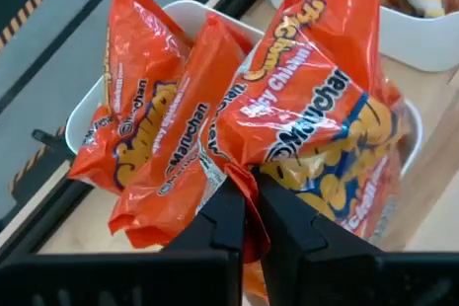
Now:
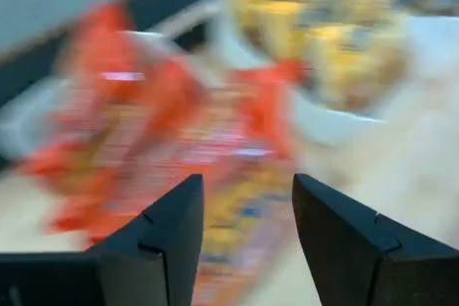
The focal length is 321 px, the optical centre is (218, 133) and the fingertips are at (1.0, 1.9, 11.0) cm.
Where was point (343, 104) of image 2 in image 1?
[441, 7]
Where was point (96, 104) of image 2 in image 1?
[132, 92]
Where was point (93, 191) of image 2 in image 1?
[146, 181]
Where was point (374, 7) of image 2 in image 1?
out of view
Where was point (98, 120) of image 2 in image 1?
[134, 109]
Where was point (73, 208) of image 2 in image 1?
[125, 204]
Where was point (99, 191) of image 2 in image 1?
[153, 180]
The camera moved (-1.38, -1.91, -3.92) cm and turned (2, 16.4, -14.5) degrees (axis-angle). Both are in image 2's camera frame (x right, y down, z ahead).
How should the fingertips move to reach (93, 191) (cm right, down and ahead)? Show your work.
Same point in image 1: (146, 181)
Lens distortion: small
With the camera's turn undone = (146, 181) rotated by (-2, -16.4, 14.5) degrees = (27, 164)
Shift in x = 27 - 93 = -66 px
Pixels from centre = 27 - 218 = -191 px
Depth = (focal length × move right - pixels from centre × move ahead) / shift = (321 × (-1.38) - (-191) × (-3.92)) / (-66) = (-442.98 - 748.72) / (-66) = -1191.7 / (-66) = 18.1 cm
Right of the camera = (x - centre x) × depth / focal length = (93 - 218) × 18.1 / 321 = -7.0 cm
Down from the camera = (y - centre y) × depth / focal length = (191 - 133) × 18.1 / 321 = 3.3 cm
From the fingertips = (right, down, depth) - fingertips = (-7.0, 3.3, 18.1) - (1.0, 1.9, 11.0) = (-8.0, 1.4, 7.1) cm
Between the fingers? no
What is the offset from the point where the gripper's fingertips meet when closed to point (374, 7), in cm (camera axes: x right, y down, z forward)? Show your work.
Same point in image 1: out of view, so can't triangulate
Depth by eye ≈ 29.1 cm
Right of the camera ≈ 14.3 cm
Down from the camera ≈ -11.6 cm
From the fingertips = (right, down, depth) - fingertips = (14.3, -11.6, 29.1) - (1.0, 1.9, 11.0) = (13.3, -13.5, 18.1) cm
Between the fingers? no
